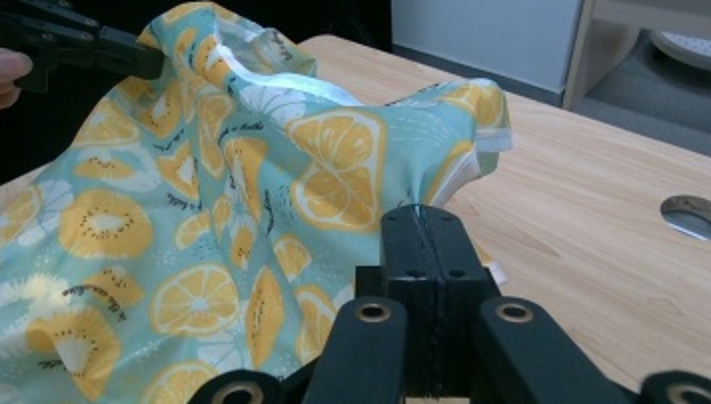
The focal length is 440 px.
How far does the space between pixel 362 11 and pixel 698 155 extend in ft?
4.012

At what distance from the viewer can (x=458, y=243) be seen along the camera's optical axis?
0.302 feet

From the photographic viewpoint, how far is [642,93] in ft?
4.788

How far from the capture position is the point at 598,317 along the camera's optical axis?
27.4 centimetres

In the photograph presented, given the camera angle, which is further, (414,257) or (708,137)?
(708,137)

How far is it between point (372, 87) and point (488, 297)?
0.486 metres

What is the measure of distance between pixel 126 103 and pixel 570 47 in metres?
1.349

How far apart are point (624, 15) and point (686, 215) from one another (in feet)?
3.698

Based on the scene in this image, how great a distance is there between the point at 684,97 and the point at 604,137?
1.363 m

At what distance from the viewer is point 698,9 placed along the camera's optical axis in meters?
1.064

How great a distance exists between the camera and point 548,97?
144.8 centimetres

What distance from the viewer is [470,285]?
0.078 m

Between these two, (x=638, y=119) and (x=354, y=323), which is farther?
(x=638, y=119)

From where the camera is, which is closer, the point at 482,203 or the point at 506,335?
the point at 506,335

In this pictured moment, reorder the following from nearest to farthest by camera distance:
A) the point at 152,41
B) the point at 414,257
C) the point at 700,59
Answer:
the point at 414,257 → the point at 152,41 → the point at 700,59

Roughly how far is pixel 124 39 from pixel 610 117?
1.473 m

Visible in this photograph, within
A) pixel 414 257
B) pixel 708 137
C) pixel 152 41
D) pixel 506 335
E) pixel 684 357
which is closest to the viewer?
pixel 506 335

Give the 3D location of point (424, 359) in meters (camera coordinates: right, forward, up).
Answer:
(0.013, 0.080, -0.029)

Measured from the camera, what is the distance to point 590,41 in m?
1.319

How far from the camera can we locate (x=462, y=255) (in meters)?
0.087

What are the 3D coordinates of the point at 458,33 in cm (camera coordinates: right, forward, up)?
(36.8, 153.8, 60.0)

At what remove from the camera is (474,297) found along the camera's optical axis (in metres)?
0.078

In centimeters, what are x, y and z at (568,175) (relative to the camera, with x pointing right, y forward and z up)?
(19.0, 37.7, 2.4)
